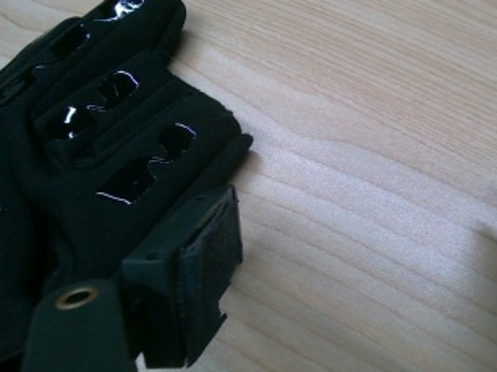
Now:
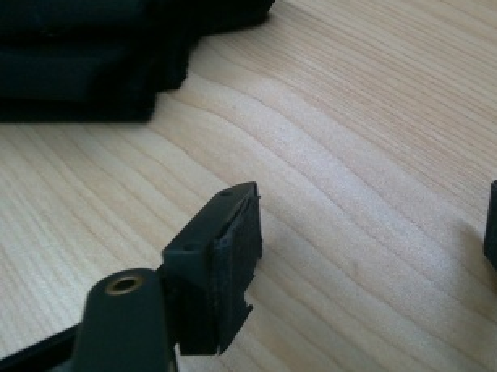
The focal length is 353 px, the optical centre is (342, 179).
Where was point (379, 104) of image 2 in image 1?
[212, 10]
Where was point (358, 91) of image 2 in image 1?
[194, 3]
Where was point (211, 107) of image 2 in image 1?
hidden
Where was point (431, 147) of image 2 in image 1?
[254, 37]
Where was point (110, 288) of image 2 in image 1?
on the gripper
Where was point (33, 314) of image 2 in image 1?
out of view
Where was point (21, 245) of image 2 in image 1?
out of view
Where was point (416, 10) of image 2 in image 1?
out of view
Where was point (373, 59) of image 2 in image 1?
out of view
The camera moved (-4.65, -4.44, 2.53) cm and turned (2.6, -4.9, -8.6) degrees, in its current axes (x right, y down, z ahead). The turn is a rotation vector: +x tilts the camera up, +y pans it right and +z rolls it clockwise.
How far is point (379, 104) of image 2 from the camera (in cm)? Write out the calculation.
Same point in image 1: (212, 10)
Lens distortion: small
With the camera's turn undone = (212, 10) rotated by (-2.6, 4.9, 8.6) degrees = (272, 19)
Parallax in x = 272 − 379 = -107 px
Pixels from centre = 272 − 342 = -70 px
Depth = (focal length × move right − pixels from centre × move ahead) / parallax = (353 × (-4.65) − (-70) × 2.53) / (-107) = (-1641.45 − (-177.1)) / (-107) = -1464.35 / (-107) = 13.7 cm
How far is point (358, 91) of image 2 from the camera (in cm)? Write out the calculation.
Same point in image 1: (194, 3)
Lens distortion: small
With the camera's turn undone = (194, 3) rotated by (-2.6, 4.9, 8.6) degrees = (256, 10)
Parallax in x = 256 − 358 = -102 px
Pixels from centre = 256 − 342 = -86 px
Depth = (focal length × move right − pixels from centre × move ahead) / parallax = (353 × (-4.65) − (-86) × 2.53) / (-102) = (-1641.45 − (-217.58)) / (-102) = -1423.87 / (-102) = 14.0 cm
